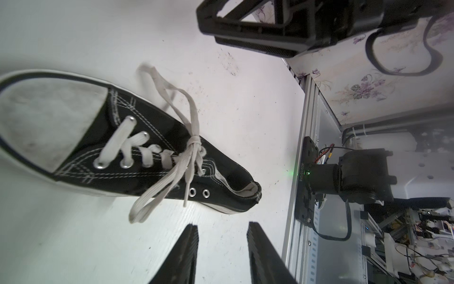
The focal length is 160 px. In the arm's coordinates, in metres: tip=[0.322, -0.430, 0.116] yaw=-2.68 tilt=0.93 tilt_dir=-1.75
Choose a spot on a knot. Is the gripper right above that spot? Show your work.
Knot: pixel (194, 140)
Spot straight below the gripper: (164, 207)
Gap right in the image ≈ 0.003 m
Gap up in the image ≈ 0.061 m
Image right, in the arm's axes = (cos(yaw), sin(yaw)) = (cos(-2.68), sin(-2.68)) = (-0.895, -0.445)
Image up, in the arm's axes = (-sin(yaw), cos(yaw)) = (0.445, -0.895)
Move = gap right · image right + gap up · image up = 0.003 · (-0.895, -0.445) + 0.061 · (0.445, -0.895) = (0.024, -0.056) m
New position = tip + move = (0.322, -0.430) + (0.024, -0.056) = (0.346, -0.486) m
Distance to move = √(0.024² + (-0.056)²) = 0.061 m
Lined up (within 0.02 m)? 0.061 ≥ 0.02, so no
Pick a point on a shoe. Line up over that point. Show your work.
Shoe: pixel (71, 119)
Spot straight below the gripper: (164, 207)
Gap right in the image ≈ -0.082 m
Gap up in the image ≈ 0.066 m
Image right, in the arm's axes = (cos(yaw), sin(yaw)) = (cos(-2.68), sin(-2.68)) = (-0.895, -0.445)
Image up, in the arm's axes = (-sin(yaw), cos(yaw)) = (0.445, -0.895)
Move = gap right · image right + gap up · image up = -0.082 · (-0.895, -0.445) + 0.066 · (0.445, -0.895) = (0.103, -0.023) m
New position = tip + move = (0.322, -0.430) + (0.103, -0.023) = (0.425, -0.453) m
Distance to move = √(0.103² + (-0.023)²) = 0.106 m
Lined up to begin with (within 0.02 m)? 0.106 ≥ 0.02, so no
